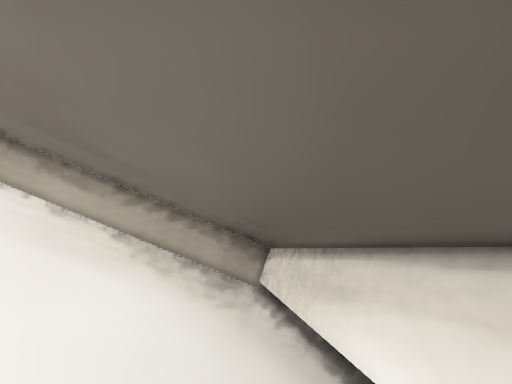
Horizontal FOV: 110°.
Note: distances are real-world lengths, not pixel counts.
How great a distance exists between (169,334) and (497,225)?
32.4cm

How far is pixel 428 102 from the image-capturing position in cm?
8.5

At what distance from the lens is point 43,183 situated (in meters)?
0.86

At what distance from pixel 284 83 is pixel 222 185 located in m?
0.23

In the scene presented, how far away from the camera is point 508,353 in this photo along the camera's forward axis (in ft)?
0.46

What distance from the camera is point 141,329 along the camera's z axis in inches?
7.55

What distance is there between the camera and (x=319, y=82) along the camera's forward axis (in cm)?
9.6

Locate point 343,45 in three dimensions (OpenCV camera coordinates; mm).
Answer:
(38, -63, 78)

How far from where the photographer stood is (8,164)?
2.823 ft

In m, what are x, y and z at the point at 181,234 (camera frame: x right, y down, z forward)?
(-0.372, 0.212, 0.905)

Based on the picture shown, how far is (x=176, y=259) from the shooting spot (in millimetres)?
741

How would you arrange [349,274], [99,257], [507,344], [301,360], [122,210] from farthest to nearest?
1. [122,210]
2. [99,257]
3. [349,274]
4. [301,360]
5. [507,344]

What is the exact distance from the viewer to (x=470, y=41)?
0.06m

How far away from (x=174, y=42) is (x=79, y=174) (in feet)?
3.78

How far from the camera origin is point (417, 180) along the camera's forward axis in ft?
0.43

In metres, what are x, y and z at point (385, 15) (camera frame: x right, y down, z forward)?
(0.047, -0.064, 0.066)

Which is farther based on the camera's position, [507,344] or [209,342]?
[209,342]

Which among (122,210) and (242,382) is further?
(122,210)

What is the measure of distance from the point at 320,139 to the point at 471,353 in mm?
229

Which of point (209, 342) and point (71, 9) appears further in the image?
point (209, 342)

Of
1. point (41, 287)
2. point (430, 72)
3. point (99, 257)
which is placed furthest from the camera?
point (99, 257)

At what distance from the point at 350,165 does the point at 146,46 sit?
0.542 ft

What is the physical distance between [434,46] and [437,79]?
15 millimetres
